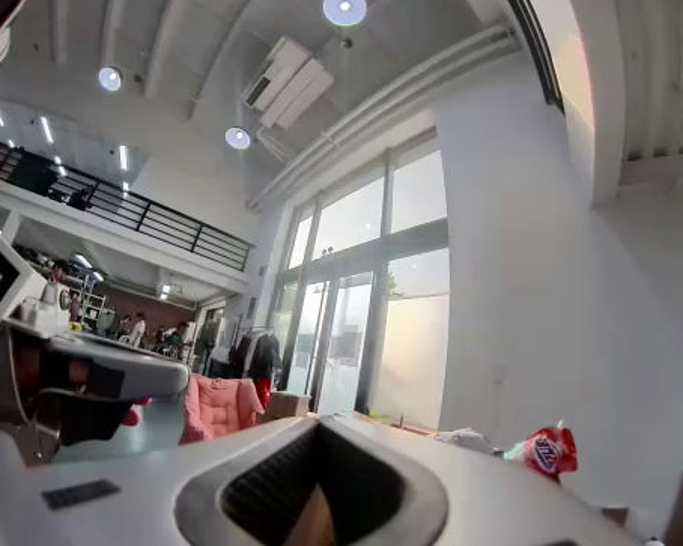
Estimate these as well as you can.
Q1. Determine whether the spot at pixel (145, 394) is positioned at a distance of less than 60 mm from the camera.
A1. No

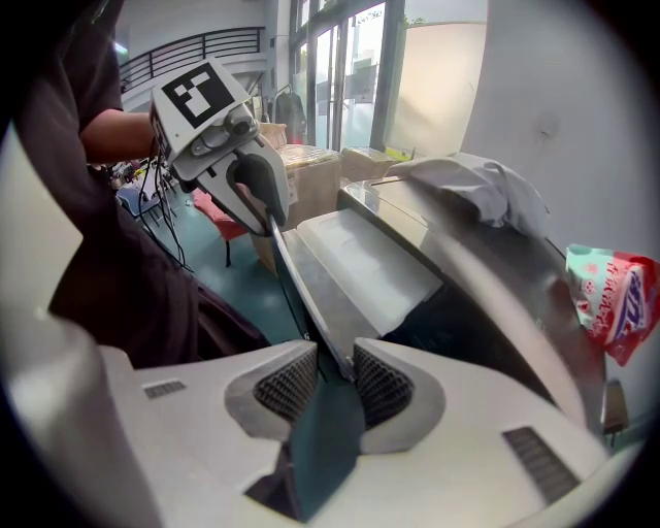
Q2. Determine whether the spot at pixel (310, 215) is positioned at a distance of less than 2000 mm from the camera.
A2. Yes

